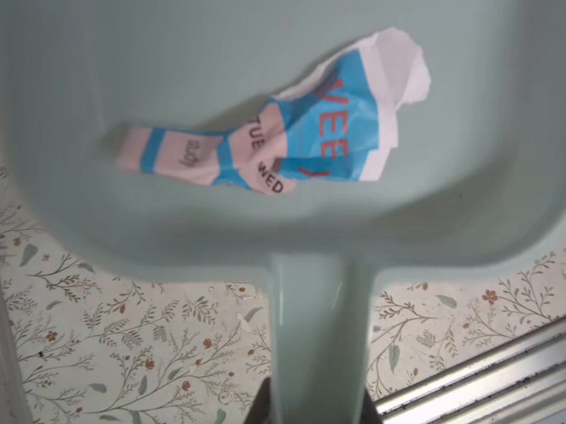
Question: Let me know whether the pale blue-grey plastic dustpan seen at (279, 32) is farther from the camera than 10 cm. (Y/N)
Answer: N

Question: How far away from the viewer does the point at (357, 391) sit?
Answer: The estimated depth of the point at (357, 391) from the camera is 6.8 cm.

Question: Which is nearer to the camera, would you say: the point at (225, 95) or the point at (223, 350)?
Answer: Of the point at (225, 95) and the point at (223, 350), the camera is closer to the point at (225, 95).

Question: Ranking the point at (346, 10) and the point at (504, 388) by distance from the camera, which comes out farther?
Answer: Measured from the camera, the farther of the point at (346, 10) and the point at (504, 388) is the point at (504, 388).

Question: i need the depth for the point at (277, 117)
Answer: The point at (277, 117) lies at roughly 8.5 cm from the camera.

